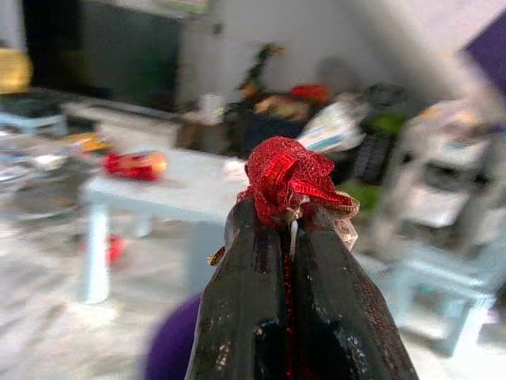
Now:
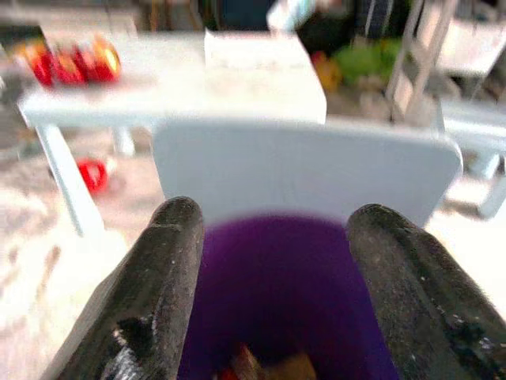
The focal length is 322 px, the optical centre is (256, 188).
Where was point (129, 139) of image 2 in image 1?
[146, 224]
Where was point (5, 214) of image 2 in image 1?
[19, 268]
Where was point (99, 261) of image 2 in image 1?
[92, 327]
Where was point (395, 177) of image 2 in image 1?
hidden
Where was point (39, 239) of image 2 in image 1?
[44, 296]
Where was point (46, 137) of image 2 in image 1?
[95, 213]
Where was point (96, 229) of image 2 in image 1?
[98, 296]
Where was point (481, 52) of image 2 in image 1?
[441, 212]
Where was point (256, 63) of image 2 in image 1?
hidden
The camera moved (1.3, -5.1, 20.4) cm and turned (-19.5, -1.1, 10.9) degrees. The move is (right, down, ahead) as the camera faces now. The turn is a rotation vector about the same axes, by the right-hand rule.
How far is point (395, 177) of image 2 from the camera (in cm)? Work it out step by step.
Match in image 1: hidden, so can't triangulate
Estimated depth ≈ 38.3 cm
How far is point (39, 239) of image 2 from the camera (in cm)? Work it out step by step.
Match in image 1: (44, 296)
Lens distortion: small
Without the rotation = (44, 296) rotated by (19.5, 1.1, -10.9) degrees = (79, 217)
Disparity in x = 79 - 39 = 40 px
Pixels from centre = 79 - 256 = -177 px
Depth = (focal length * move right - pixels from centre * move ahead) / disparity = (322 * 1.3 - (-177) * 20.4) / 40 = (418.6 - (-3610.8)) / 40 = 4029.4 / 40 = 100.7 cm
